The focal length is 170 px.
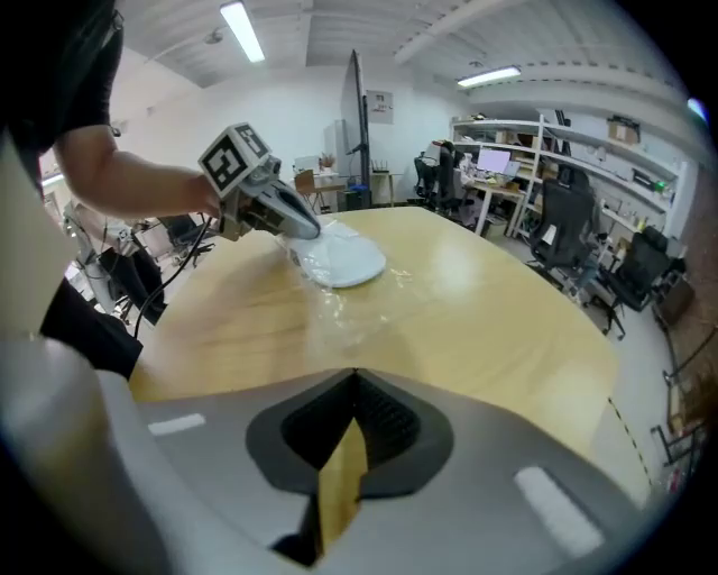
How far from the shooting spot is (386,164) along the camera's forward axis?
8.400 feet

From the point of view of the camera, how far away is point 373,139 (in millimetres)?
2263

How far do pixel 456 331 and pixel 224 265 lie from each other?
14.34 inches

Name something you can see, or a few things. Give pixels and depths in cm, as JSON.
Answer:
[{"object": "bag", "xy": [337, 309], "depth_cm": 17.9}]

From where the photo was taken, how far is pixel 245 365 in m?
0.125

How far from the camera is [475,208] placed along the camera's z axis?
6.565ft

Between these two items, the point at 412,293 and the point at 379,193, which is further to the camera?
the point at 379,193

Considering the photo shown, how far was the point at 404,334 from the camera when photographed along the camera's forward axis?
0.497 ft

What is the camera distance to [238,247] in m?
0.318

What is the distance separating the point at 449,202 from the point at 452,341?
2.405 meters

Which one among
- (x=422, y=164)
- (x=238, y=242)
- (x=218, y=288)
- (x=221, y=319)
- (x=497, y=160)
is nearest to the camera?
(x=221, y=319)

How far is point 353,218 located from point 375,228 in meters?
0.095

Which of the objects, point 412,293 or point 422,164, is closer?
point 412,293

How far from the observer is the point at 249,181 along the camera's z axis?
0.175 meters

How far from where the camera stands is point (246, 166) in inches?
5.92

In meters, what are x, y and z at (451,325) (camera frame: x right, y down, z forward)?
(0.093, 0.040, 0.155)

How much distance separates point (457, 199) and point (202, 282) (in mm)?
2506

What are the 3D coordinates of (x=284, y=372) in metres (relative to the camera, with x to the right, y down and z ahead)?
(-0.060, 0.071, 0.123)
